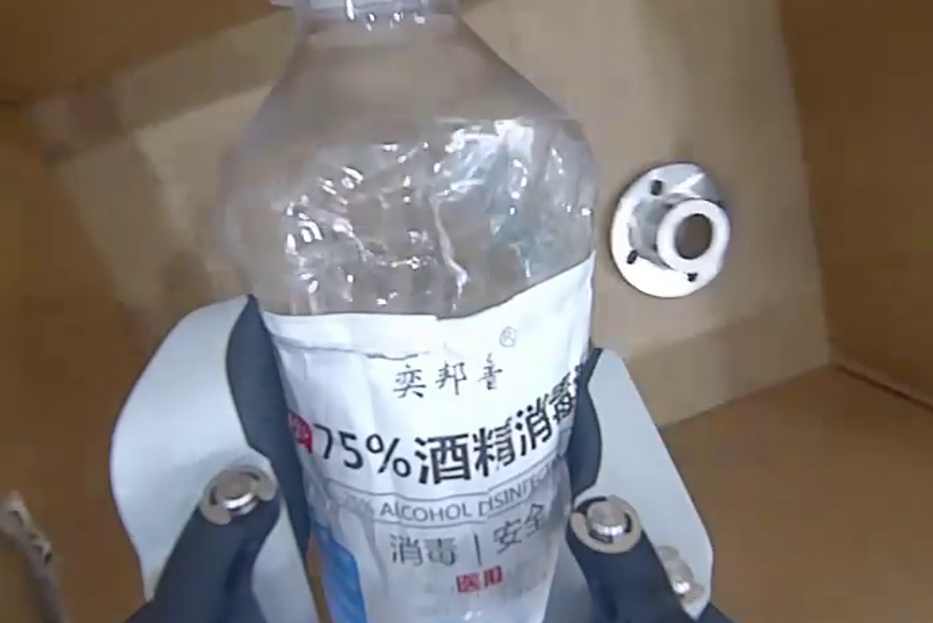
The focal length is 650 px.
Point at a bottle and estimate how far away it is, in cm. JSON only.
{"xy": [410, 196], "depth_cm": 9.3}
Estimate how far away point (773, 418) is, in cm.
29.2
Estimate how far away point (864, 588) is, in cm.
20.2
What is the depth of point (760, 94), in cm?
27.9
